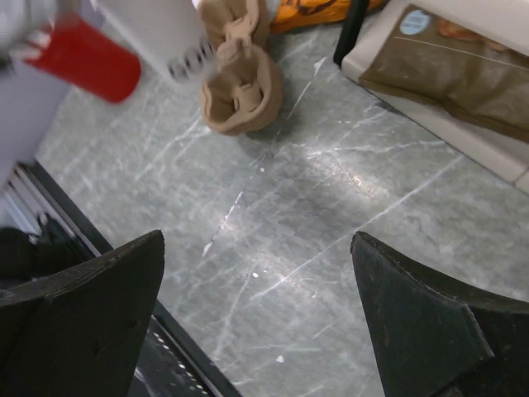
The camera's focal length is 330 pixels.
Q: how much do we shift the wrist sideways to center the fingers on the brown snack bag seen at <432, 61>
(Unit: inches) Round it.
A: right 6in
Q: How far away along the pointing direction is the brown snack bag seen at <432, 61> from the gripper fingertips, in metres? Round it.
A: 0.22m
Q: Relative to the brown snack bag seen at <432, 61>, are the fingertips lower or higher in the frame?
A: lower
